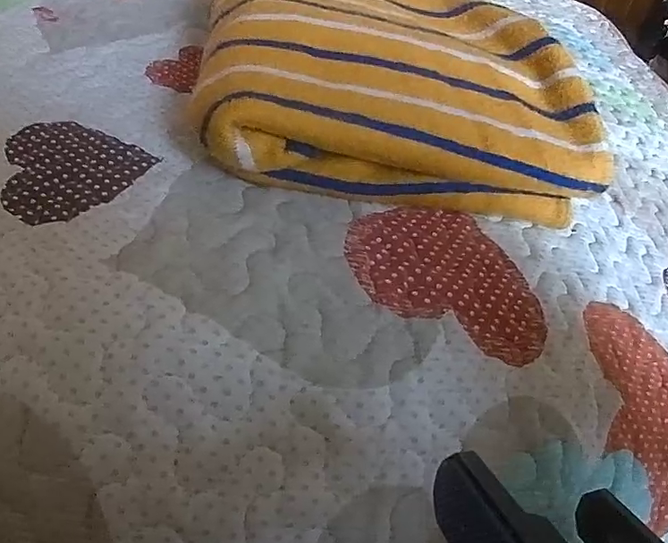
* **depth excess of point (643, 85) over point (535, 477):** 356mm.
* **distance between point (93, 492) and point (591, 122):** 282mm.
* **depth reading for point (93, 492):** 141mm.
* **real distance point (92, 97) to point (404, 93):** 165mm.
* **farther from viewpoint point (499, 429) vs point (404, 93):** Point (404, 93).
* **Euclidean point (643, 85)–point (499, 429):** 542mm.
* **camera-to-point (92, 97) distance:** 268mm.
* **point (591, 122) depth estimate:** 263mm.
